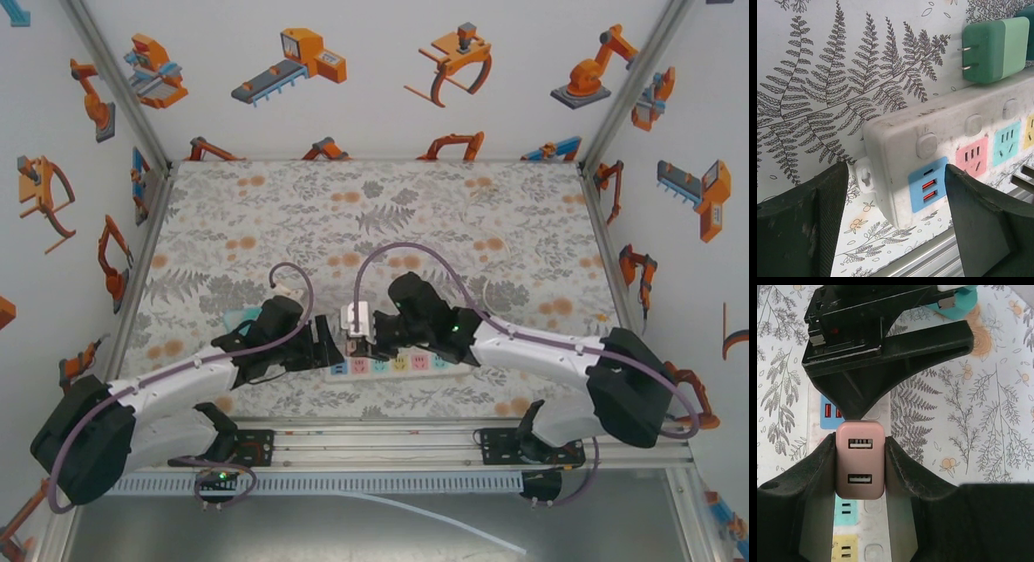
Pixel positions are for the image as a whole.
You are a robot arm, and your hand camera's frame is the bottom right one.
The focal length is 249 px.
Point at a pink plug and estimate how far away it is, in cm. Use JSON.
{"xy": [859, 476], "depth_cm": 12.6}
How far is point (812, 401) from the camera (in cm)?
22.9
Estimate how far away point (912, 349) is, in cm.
13.8
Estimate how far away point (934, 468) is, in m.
0.27
